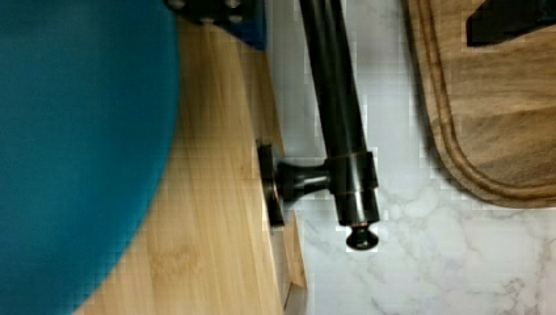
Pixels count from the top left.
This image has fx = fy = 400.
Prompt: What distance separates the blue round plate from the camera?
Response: Somewhere near 0.166 m.

